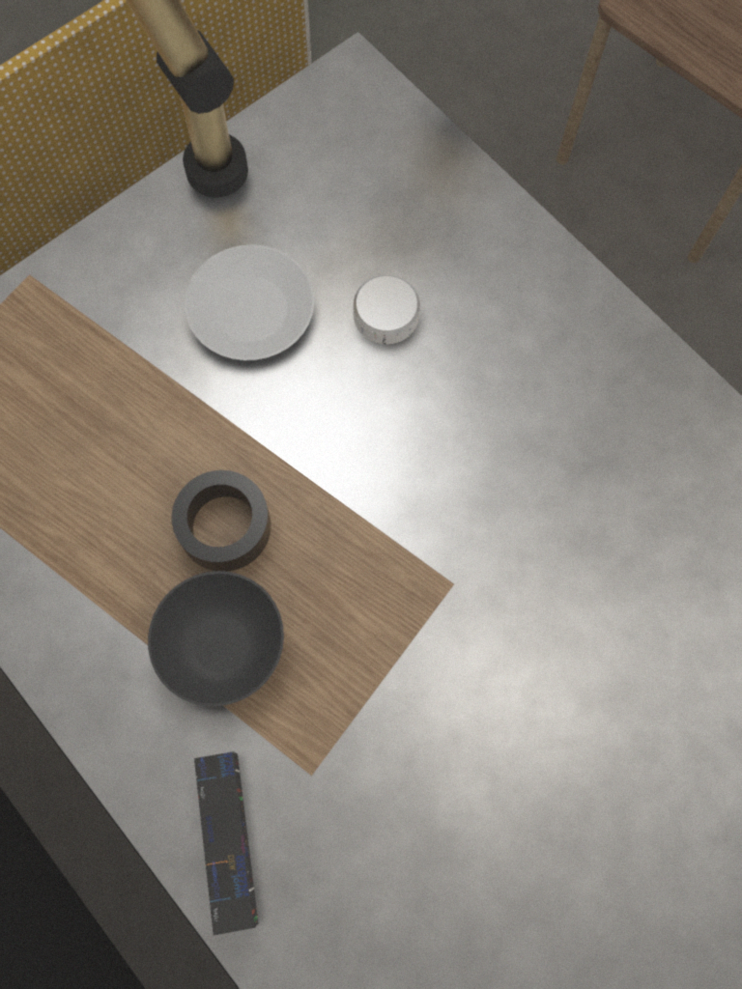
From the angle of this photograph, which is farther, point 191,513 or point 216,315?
point 216,315

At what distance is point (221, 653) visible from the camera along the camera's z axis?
113.4cm

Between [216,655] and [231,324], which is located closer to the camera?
[216,655]

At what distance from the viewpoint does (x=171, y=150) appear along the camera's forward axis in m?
1.56

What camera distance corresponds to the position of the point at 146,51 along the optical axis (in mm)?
1366

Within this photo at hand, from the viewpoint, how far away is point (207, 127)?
1216mm

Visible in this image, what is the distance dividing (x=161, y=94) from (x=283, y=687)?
35.44 inches

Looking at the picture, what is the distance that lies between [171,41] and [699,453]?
782mm

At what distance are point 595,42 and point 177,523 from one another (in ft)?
4.50

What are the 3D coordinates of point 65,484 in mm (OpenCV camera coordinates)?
(-373, -12, 1199)

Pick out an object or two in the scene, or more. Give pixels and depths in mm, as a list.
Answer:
- box [225, 843]: 1036 mm

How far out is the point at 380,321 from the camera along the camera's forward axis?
4.051ft

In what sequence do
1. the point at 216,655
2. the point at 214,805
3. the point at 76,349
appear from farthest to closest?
1. the point at 76,349
2. the point at 216,655
3. the point at 214,805

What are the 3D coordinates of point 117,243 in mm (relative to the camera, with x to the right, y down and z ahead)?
(-337, -333, 1304)

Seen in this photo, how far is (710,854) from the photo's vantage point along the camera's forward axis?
3.535 ft

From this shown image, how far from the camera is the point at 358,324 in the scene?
124.6 centimetres

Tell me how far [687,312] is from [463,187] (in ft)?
3.27

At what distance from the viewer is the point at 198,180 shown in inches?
51.11
